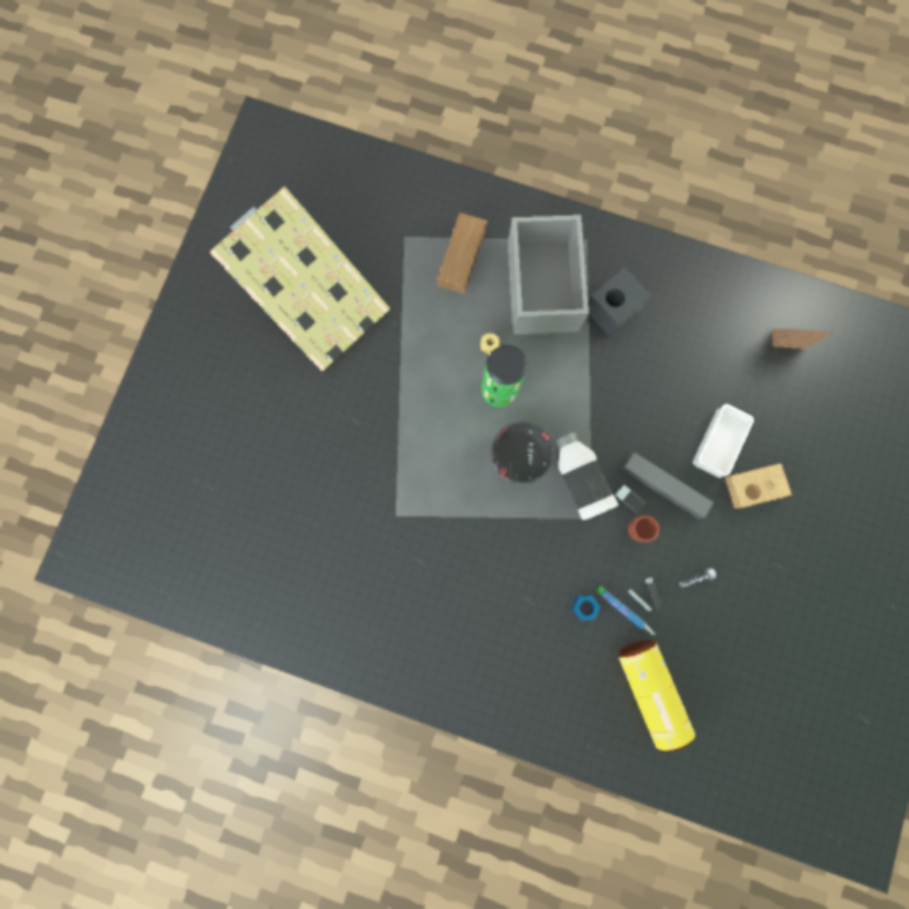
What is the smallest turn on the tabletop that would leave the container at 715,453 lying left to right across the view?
63 deg.
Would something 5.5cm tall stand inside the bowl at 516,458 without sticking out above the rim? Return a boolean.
False
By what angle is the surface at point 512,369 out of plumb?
88 deg.
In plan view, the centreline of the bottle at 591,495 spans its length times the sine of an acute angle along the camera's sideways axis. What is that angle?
23 deg.
